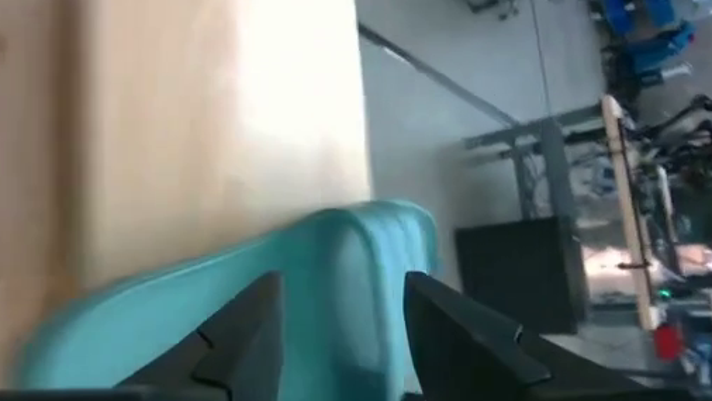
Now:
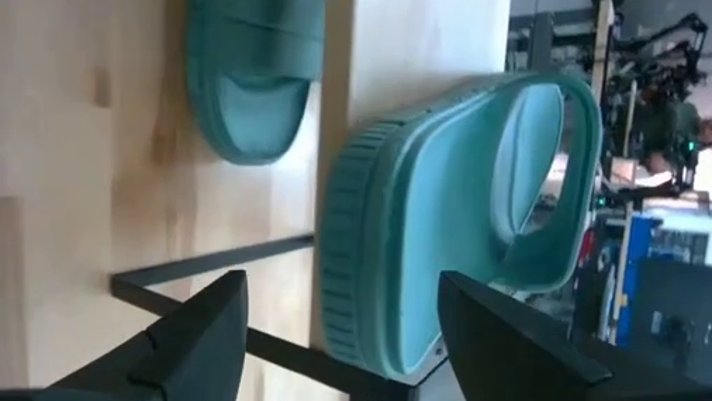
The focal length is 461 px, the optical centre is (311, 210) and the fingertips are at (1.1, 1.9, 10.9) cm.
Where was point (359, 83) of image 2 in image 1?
[114, 241]
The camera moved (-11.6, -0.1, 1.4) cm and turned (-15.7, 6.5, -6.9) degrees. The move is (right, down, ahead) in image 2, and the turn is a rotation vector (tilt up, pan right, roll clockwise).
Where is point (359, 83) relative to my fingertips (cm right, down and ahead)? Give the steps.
Same point in image 1: (114, 241)
Lens distortion: small
With the camera's turn undone = (114, 241) rotated by (15.7, -6.5, 6.9) degrees = (47, 82)
Shift in x = 47 − 359 = -312 px
Pixels from centre = 47 − 311 = -264 px
Depth = (focal length × move right − pixels from centre × move ahead) ÷ shift = (461 × (-11.6) − (-264) × 1.4) ÷ (-312) = (-5347.6 − (-369.6)) ÷ (-312) = -4978 ÷ (-312) = 16.0 cm
Right of the camera = (x − centre x) × depth ÷ focal length = (359 − 311) × 16.0 ÷ 461 = 1.7 cm
Down from the camera = (y − centre y) × depth ÷ focal length = (83 − 210) × 16.0 ÷ 461 = -4.4 cm
From the fingertips = (right, down, depth) − fingertips = (1.7, -4.4, 16.0) − (1.1, 1.9, 10.9) = (0.6, -6.3, 5.1) cm
Would the fingertips close on that exact spot? no
